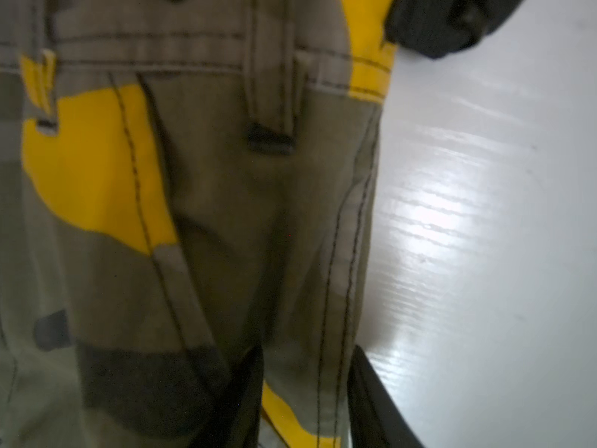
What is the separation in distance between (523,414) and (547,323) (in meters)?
0.04

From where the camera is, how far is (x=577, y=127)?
6.8 centimetres

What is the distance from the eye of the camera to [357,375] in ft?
0.23

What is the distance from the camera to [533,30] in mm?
64

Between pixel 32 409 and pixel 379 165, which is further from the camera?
pixel 32 409

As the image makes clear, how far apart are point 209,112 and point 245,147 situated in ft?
0.04

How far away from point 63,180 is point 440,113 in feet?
0.35

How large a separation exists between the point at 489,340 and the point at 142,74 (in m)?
0.13

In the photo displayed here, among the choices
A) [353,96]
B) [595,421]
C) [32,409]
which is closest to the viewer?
[353,96]

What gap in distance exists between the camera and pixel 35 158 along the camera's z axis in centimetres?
7.0

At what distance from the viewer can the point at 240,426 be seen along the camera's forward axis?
68 millimetres

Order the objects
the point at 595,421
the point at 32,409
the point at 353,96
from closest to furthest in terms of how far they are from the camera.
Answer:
the point at 353,96 → the point at 595,421 → the point at 32,409

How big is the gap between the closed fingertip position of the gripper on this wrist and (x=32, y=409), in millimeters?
123

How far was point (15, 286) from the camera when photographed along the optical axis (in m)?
0.10

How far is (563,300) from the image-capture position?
0.08m

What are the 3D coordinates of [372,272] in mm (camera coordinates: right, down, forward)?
(26, 16, 87)

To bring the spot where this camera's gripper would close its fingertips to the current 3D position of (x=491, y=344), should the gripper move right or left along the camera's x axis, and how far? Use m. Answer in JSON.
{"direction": "right", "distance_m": 0.067}

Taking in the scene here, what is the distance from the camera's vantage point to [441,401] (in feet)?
0.31

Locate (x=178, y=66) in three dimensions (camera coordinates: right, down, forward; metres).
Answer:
(-0.030, -0.037, 0.062)

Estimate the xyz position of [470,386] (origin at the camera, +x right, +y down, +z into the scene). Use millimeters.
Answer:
(63, 56, 93)

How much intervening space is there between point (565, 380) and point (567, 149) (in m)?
0.07

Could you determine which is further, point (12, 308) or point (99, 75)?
point (12, 308)

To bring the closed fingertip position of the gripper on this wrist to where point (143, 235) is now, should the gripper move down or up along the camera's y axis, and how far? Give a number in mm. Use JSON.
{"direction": "up", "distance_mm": 45}

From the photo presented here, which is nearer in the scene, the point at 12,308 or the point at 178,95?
the point at 178,95

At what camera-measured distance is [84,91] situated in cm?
6.4

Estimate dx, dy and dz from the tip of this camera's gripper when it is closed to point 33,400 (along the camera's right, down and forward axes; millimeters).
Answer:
(-117, 24, 18)
